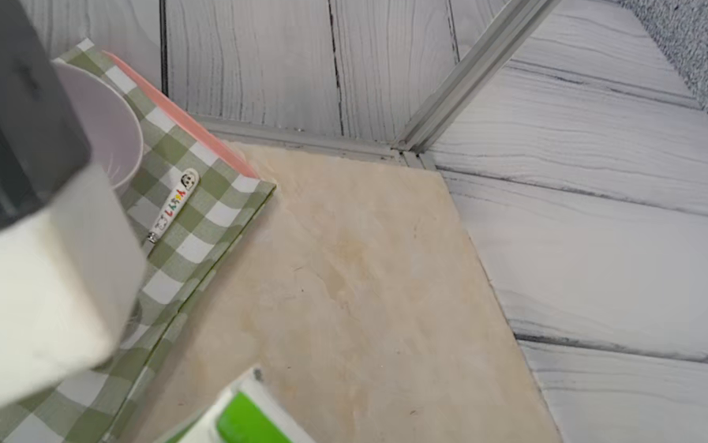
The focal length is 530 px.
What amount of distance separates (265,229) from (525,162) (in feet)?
1.019

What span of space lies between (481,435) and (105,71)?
17.53 inches

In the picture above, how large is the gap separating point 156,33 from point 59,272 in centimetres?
45.6

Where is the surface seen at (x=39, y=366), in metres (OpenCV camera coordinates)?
(-0.040, 0.017, 0.061)

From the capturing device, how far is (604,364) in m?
0.541

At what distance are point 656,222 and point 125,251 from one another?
545 mm

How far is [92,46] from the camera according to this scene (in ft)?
1.446

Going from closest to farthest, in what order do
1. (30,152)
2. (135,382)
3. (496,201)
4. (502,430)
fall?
(30,152), (135,382), (502,430), (496,201)

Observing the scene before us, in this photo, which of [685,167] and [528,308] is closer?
[685,167]

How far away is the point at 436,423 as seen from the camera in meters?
0.464

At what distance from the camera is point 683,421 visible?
1.621ft

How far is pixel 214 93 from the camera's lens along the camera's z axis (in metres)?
0.531

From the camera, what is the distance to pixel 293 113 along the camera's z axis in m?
0.595

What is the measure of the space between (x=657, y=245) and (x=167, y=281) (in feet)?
1.426

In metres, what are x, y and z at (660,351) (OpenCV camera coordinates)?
(0.267, 0.110, 0.514)

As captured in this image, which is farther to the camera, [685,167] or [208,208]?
[685,167]

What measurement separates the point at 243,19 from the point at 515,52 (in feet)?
1.021

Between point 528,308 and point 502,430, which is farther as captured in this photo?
point 528,308

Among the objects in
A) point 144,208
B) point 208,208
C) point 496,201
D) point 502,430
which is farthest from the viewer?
point 496,201

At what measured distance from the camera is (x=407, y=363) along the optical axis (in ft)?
1.579

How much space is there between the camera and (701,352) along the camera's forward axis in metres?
0.493

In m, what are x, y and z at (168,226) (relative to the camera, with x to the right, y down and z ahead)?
(-0.148, 0.004, 0.402)

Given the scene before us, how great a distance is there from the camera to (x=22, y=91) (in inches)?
2.46
